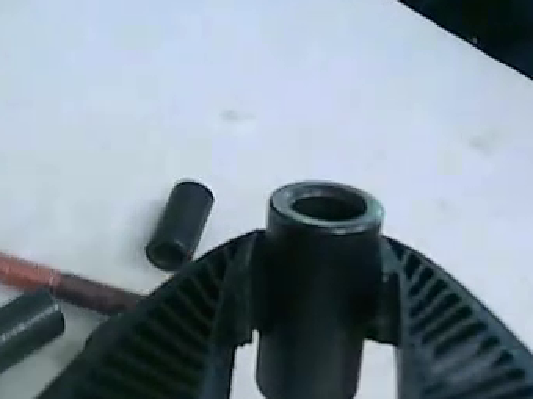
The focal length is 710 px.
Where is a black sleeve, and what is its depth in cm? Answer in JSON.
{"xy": [317, 323], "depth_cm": 12.0}
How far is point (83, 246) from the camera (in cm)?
27.3
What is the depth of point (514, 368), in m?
0.096
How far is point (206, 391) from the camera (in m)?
0.093
